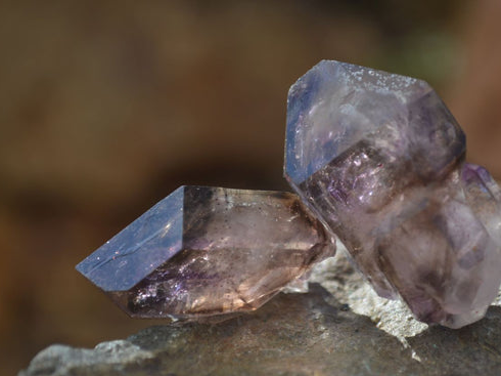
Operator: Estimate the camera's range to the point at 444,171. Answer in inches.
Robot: approx. 4.8 inches
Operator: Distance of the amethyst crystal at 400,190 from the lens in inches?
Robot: approx. 4.9 inches
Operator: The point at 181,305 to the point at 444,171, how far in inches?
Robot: approx. 1.7 inches
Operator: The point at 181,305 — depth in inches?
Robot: approx. 5.2 inches
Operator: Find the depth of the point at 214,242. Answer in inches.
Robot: approx. 5.1 inches
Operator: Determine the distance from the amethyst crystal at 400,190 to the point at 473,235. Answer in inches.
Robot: approx. 0.5 inches
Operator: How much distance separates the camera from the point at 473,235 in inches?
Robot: approx. 4.9 inches
